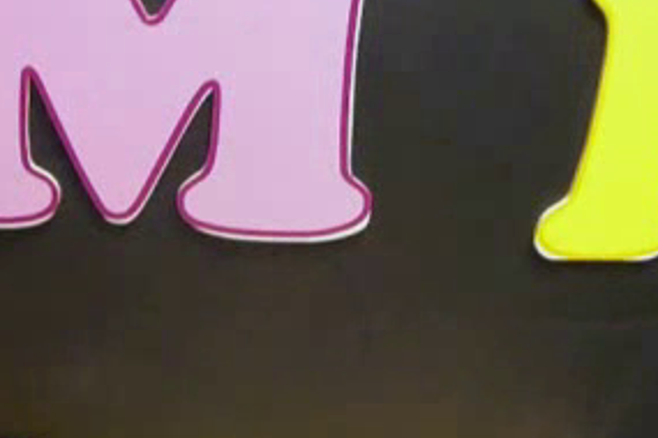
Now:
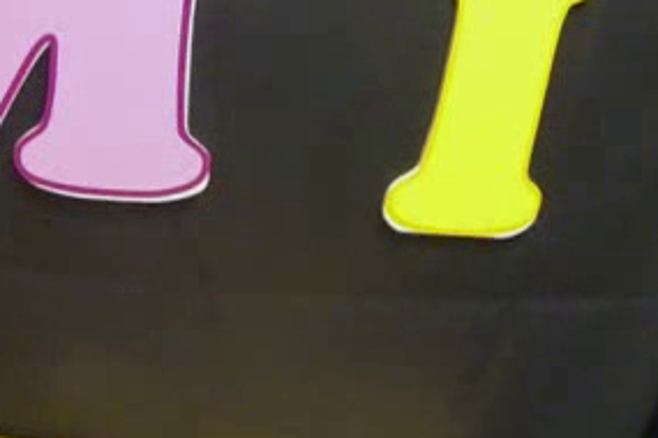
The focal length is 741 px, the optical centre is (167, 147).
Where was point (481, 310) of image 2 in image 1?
[618, 329]
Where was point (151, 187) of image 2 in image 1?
[313, 227]
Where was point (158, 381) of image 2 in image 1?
[311, 408]
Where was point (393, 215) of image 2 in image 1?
[544, 244]
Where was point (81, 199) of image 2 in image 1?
[244, 240]
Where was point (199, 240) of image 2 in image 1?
[356, 275]
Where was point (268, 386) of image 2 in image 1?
[417, 409]
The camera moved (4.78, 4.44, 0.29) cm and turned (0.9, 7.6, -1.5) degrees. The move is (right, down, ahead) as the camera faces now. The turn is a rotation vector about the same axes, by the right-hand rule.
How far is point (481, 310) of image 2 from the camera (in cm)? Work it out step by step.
Match in image 1: (618, 329)
Lens distortion: too large to triangulate
Depth by eye ~ 62.5 cm
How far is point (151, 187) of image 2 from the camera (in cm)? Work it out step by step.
Match in image 1: (313, 227)
Lens distortion: too large to triangulate
Depth by eye ~ 56.4 cm
